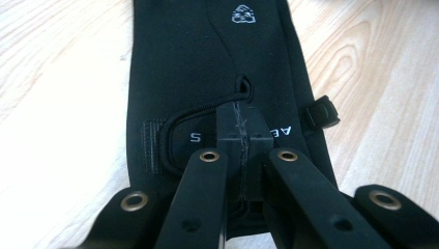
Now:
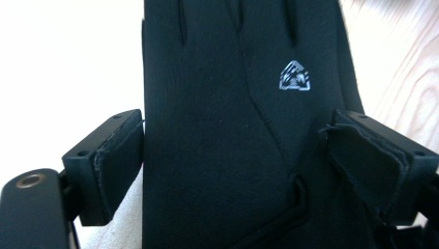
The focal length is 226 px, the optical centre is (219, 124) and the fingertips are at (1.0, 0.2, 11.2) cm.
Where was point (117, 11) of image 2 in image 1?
out of view
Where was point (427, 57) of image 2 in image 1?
[347, 37]
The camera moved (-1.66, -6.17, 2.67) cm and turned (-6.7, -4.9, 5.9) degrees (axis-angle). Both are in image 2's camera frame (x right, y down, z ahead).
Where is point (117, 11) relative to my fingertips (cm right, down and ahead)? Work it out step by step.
Same point in image 1: out of view, so can't triangulate
Depth ≈ 13.5 cm
Right of the camera = (x − centre x) × depth ÷ focal length = (117 − 219) × 13.5 ÷ 226 = -6.1 cm
Down from the camera = (y − centre y) × depth ÷ focal length = (11 − 124) × 13.5 ÷ 226 = -6.8 cm
Offset = (right, down, depth) − fingertips = (-6.1, -6.8, 13.5) − (1.0, 0.2, 11.2) = (-7.1, -7.0, 2.3) cm
If I closed now, would that point be between the fingertips? no
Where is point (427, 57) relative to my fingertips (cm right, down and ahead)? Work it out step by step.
Same point in image 1: (347, 37)
Lens distortion: small
Without the rotation = (347, 37) rotated by (6.7, 4.9, -5.9) degrees = (370, -16)
Disparity in y = -16 − 57 = -73 px
Pixels from centre = -16 − 124 = -140 px
Depth = (focal length × move down − pixels from centre × move ahead) ÷ disparity = (226 × (-6.17) − (-140) × 2.67) ÷ (-73) = (-1394.42 − (-373.8)) ÷ (-73) = -1020.62 ÷ (-73) = 14.0 cm
Right of the camera = (x − centre x) × depth ÷ focal length = (427 − 219) × 14.0 ÷ 226 = 12.9 cm
Down from the camera = (y − centre y) × depth ÷ focal length = (57 − 124) × 14.0 ÷ 226 = -4.2 cm
Offset = (right, down, depth) − fingertips = (12.9, -4.2, 14.0) − (1.0, 0.2, 11.2) = (11.9, -4.4, 2.8) cm
If I closed now, would that point be between the fingertips? no
